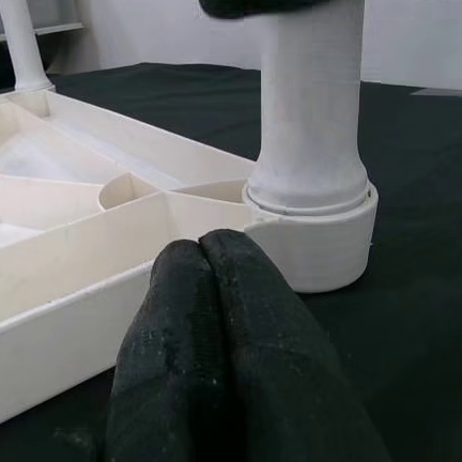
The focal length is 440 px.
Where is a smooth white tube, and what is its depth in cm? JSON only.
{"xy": [309, 172], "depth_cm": 17.5}
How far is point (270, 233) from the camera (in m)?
0.18
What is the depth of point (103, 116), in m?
0.36
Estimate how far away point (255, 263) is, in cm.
7.4
